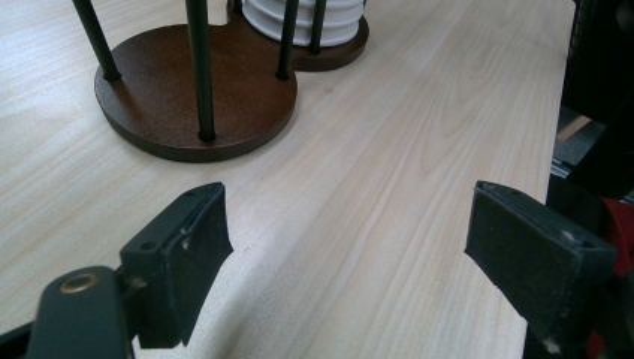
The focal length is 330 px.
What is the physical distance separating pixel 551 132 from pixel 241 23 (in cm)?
23.8

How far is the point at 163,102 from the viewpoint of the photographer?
0.547ft

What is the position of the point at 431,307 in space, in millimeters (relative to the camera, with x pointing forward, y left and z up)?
(145, -51, -57)

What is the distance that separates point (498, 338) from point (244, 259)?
117 mm

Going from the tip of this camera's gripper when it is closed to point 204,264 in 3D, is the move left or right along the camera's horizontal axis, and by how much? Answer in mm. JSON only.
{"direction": "left", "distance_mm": 39}

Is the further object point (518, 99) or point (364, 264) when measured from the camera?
point (518, 99)

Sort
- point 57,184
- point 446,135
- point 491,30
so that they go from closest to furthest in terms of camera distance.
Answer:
1. point 57,184
2. point 446,135
3. point 491,30

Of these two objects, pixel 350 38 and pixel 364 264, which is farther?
pixel 350 38

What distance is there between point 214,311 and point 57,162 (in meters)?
0.10

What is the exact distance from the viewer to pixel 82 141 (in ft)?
0.52

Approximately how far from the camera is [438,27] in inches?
11.81

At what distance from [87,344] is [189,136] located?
0.405 ft

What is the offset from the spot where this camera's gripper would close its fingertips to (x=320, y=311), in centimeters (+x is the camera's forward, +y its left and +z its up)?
(2.0, 0.8, -4.7)

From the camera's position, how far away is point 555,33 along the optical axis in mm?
347

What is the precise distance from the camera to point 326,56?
0.22m

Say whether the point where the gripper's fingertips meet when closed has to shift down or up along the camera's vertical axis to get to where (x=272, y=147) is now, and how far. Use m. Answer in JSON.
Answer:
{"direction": "up", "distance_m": 0.025}

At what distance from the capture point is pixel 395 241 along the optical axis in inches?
6.30

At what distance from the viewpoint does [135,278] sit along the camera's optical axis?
0.06m

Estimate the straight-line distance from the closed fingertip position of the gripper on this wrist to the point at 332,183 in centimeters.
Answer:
5.9

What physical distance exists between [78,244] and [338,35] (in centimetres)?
18.9

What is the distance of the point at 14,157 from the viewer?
146 millimetres

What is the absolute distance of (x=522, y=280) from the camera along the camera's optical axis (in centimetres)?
7.3

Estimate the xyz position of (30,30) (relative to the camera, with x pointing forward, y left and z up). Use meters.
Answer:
(0.193, 0.172, 0.089)

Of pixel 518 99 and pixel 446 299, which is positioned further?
pixel 518 99

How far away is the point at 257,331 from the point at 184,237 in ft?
0.23

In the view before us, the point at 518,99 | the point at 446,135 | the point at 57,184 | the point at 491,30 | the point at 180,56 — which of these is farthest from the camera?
the point at 491,30

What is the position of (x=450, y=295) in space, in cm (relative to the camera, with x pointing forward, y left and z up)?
(15.0, -6.2, -5.4)
